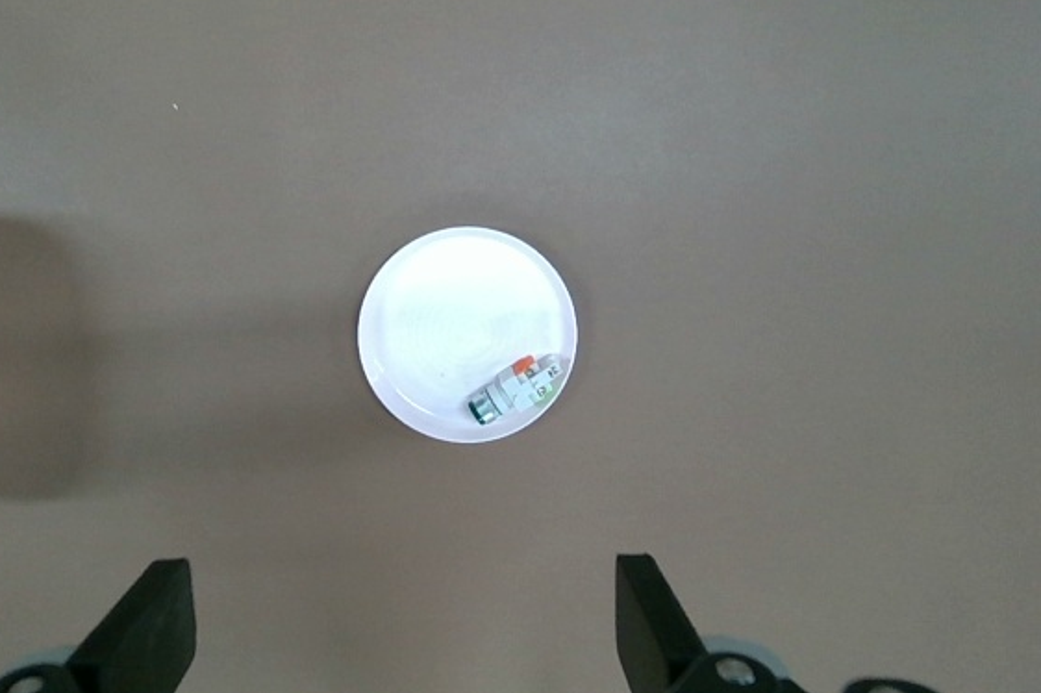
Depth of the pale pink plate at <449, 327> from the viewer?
61.7 centimetres.
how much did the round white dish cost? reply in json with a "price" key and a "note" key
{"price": null, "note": "can't tell the price from the photo"}
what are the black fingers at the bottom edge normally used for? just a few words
gripping and picking things up
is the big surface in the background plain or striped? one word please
plain
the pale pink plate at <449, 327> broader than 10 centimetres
Yep.
